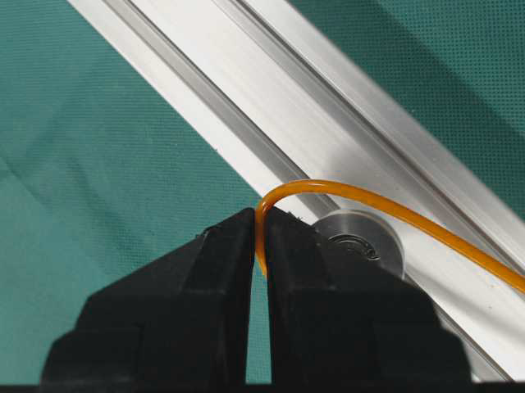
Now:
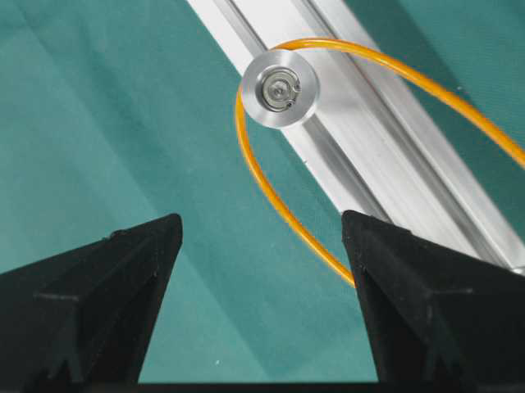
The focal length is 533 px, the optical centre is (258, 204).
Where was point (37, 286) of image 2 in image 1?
on the gripper
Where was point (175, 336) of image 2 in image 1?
out of view
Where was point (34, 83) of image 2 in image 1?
[30, 234]
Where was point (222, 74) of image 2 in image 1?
[253, 202]
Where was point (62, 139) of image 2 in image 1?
[75, 296]
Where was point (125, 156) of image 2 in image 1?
hidden
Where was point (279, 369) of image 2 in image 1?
out of view
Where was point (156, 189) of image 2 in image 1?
hidden
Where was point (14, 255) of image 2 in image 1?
out of view
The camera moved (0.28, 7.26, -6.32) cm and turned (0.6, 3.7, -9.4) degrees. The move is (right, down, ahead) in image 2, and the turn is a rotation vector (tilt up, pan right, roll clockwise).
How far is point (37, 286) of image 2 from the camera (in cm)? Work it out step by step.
In image 1: it moves with the camera, so can't triangulate
Depth: about 8.6 cm
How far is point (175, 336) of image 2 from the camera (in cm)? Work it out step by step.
In image 1: out of view, so can't triangulate
Depth: about 31.8 cm
